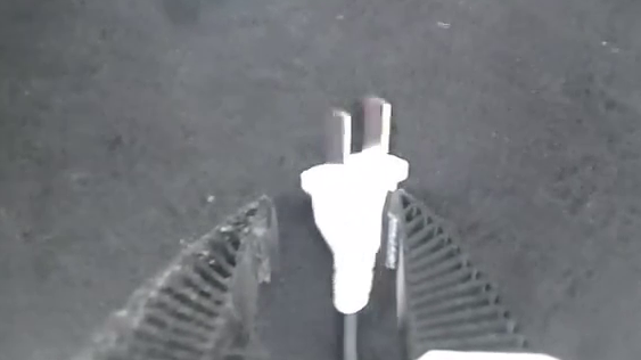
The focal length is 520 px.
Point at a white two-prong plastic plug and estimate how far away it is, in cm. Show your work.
Location: (350, 187)
Opposite edges: (301, 187), (383, 212)
Size in the image = √((383 - 301)² + (212 - 187)²) = 86 px
True size ≈ 2.0 cm
Distance = focal length × true size / size in the image = 520 × 2.0 / 86 = 12.1 cm
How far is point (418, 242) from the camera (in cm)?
10.4
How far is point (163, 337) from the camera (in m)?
0.08
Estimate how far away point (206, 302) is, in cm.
9.1
